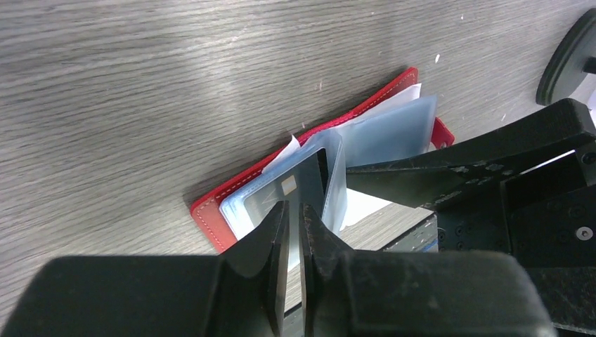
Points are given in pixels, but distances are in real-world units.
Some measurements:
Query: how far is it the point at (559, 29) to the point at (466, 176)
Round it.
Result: roughly 11 inches
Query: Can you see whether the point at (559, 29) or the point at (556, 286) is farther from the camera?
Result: The point at (559, 29) lies farther out.
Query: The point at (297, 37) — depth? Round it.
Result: It's 5 inches away.
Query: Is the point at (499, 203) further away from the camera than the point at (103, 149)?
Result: Yes.
